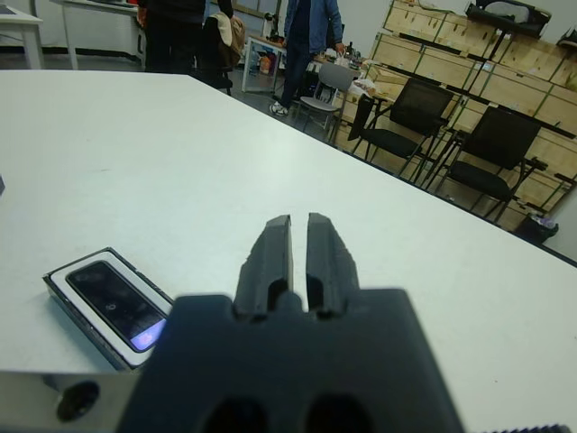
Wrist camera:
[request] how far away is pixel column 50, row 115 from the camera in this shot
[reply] 42.0 centimeters.
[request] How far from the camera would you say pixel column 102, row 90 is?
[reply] 55.9 centimeters.
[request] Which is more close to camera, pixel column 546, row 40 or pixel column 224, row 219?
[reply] Pixel column 224, row 219.
